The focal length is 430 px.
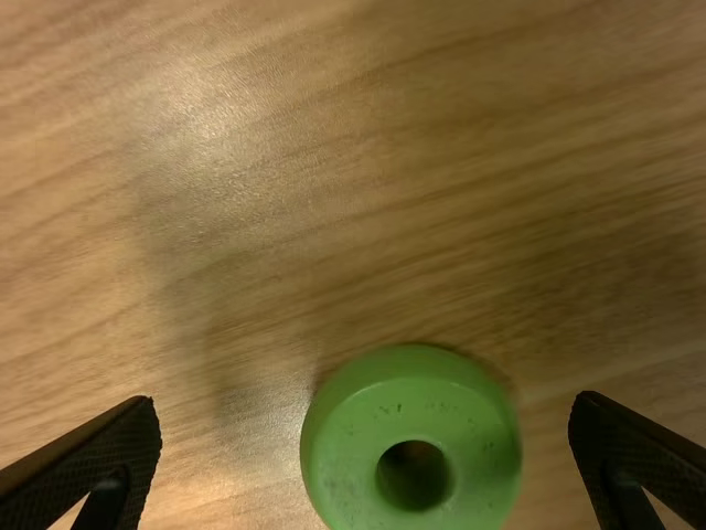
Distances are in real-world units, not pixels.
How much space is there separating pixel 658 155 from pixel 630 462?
74mm

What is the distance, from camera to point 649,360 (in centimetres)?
11.0

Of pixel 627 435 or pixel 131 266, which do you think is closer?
pixel 627 435

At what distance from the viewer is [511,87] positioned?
10.0cm

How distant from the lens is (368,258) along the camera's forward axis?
108 millimetres

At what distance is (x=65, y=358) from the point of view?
0.379 ft

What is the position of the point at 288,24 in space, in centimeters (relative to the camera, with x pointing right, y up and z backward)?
(-1.6, 5.5, -10.0)

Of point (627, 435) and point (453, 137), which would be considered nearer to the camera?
point (627, 435)

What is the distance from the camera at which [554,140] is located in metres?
0.102

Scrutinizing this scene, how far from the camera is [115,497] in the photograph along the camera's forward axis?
6.8 centimetres

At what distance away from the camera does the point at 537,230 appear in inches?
4.18

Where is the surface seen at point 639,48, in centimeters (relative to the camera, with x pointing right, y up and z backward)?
(6.5, 4.9, -9.8)

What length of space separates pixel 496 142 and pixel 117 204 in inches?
3.74

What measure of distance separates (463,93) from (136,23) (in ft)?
0.259

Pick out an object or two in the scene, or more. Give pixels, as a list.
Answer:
- light green ring (344, 476)

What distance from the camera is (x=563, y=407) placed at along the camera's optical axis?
113 mm

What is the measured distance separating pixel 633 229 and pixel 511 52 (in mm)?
52
